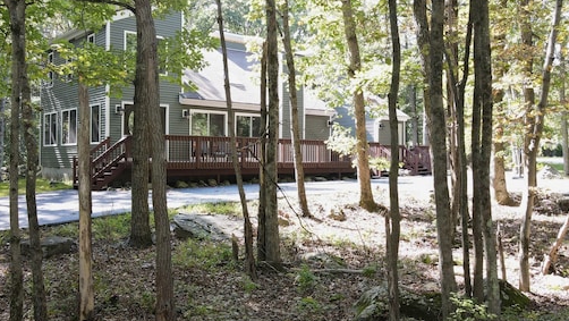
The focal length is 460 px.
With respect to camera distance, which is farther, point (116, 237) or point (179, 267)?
point (116, 237)

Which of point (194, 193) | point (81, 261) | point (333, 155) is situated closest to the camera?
point (81, 261)

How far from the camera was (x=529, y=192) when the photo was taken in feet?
21.9

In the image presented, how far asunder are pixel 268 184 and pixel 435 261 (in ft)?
10.9

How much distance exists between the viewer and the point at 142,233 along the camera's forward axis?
7.69 meters

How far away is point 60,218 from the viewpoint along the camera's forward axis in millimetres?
9389

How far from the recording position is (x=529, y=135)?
279 inches

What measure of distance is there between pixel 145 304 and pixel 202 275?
1.36 meters

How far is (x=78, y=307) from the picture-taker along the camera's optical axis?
15.0ft

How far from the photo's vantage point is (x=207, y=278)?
243 inches

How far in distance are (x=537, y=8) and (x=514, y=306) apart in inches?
230

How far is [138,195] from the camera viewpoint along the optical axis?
7641 mm

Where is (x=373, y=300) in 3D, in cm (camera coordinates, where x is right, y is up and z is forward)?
(96, -152, 509)

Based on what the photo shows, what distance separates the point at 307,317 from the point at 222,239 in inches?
135

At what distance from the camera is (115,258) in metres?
6.95

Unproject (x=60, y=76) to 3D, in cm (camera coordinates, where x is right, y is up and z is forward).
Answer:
(-250, 94, 501)

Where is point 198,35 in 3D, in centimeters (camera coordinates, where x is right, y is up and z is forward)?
(-177, 257, 938)

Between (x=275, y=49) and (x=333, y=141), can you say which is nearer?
(x=275, y=49)

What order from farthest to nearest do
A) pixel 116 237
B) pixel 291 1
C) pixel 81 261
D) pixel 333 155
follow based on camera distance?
pixel 333 155 > pixel 291 1 > pixel 116 237 > pixel 81 261

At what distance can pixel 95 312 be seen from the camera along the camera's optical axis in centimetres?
479

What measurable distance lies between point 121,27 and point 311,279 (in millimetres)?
14300

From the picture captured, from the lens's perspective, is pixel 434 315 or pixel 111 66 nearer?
pixel 434 315

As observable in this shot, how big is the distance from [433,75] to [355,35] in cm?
643
